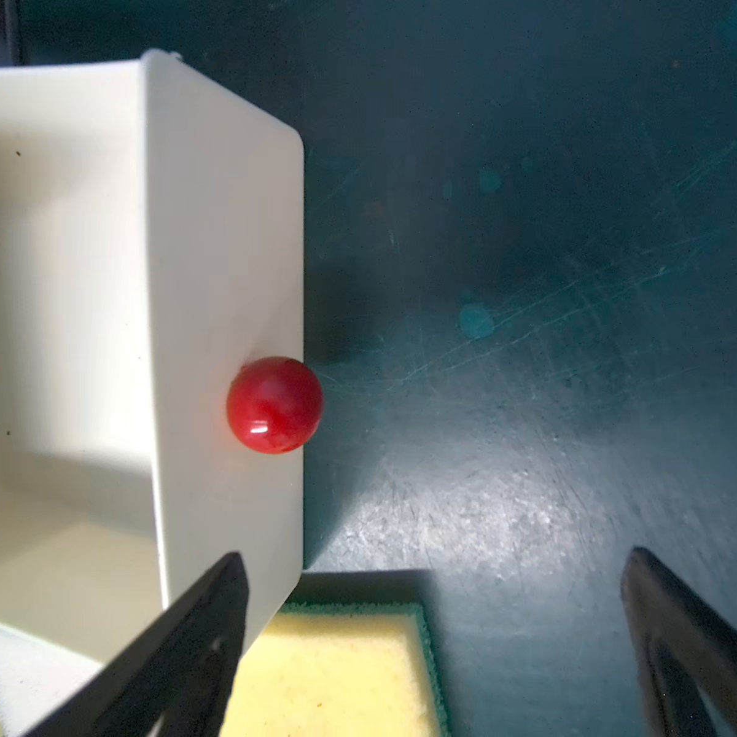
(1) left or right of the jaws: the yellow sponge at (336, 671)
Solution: Relative to the end effector, the yellow sponge at (336, 671) falls on the left.
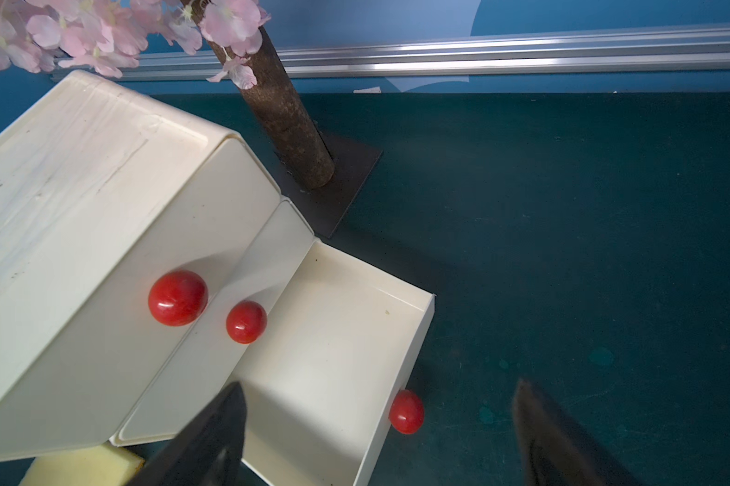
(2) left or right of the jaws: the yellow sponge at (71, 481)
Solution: Relative to the end effector, the yellow sponge at (71, 481) falls on the left.
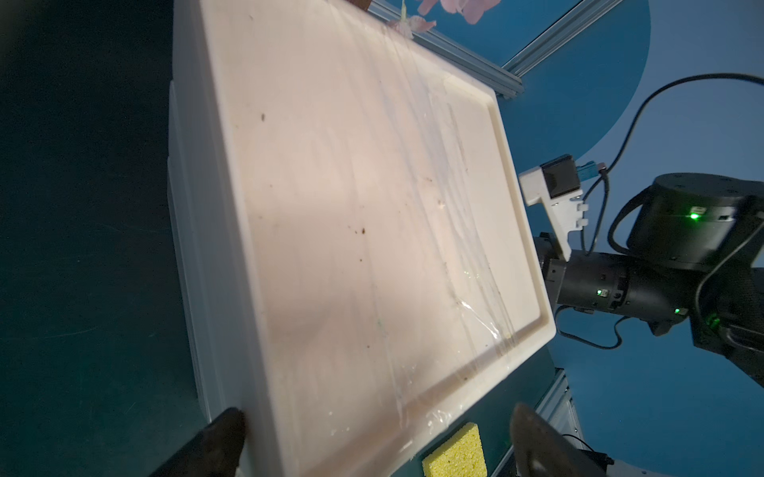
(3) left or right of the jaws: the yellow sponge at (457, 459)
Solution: Relative to the end effector, the yellow sponge at (457, 459) falls on the right.
